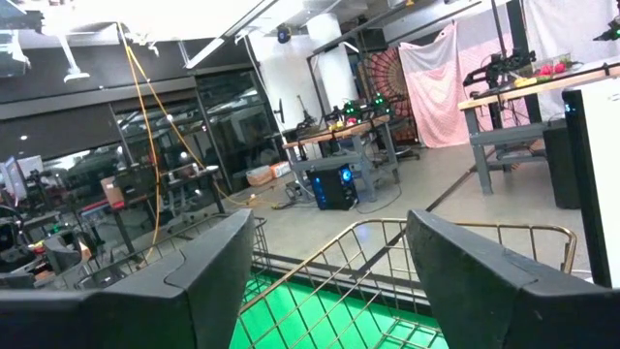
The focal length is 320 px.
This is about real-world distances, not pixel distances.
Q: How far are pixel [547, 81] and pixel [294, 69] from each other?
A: 338.8 centimeters
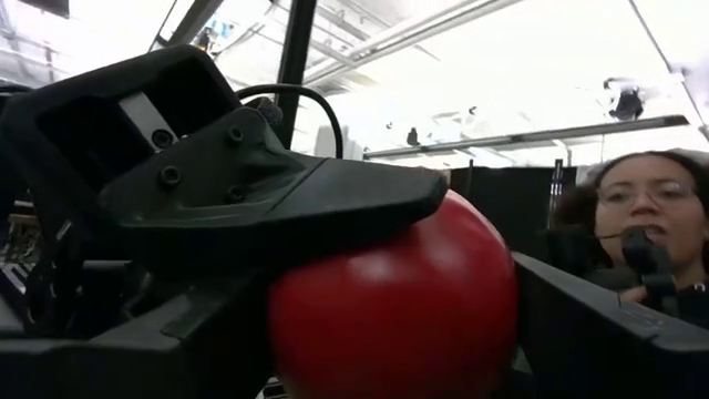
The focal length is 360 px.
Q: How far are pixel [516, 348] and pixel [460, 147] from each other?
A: 377.1 centimeters
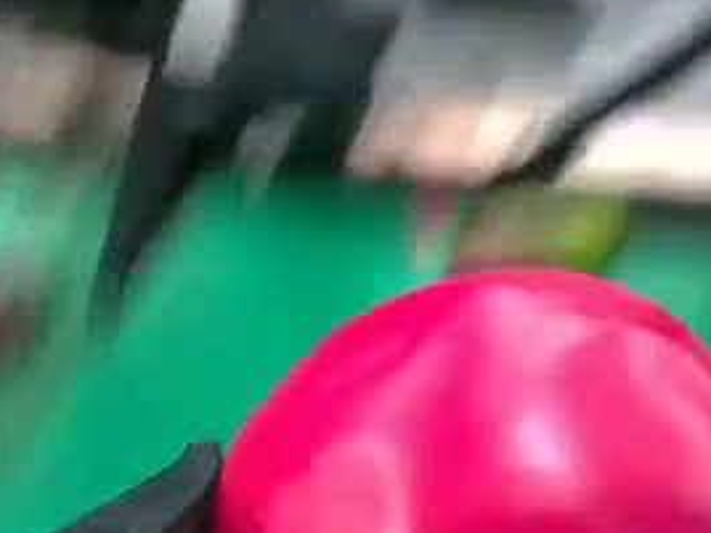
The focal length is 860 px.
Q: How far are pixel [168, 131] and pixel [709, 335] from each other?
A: 42.9 centimeters
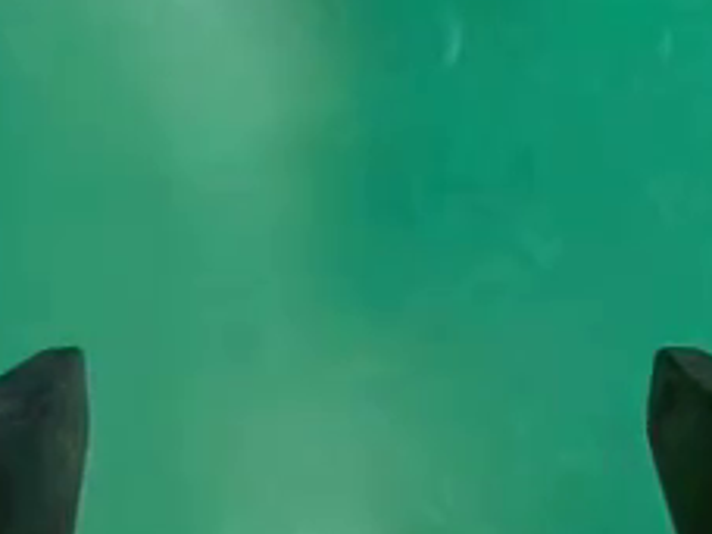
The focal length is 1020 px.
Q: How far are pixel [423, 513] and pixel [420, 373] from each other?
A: 3.7 centimeters
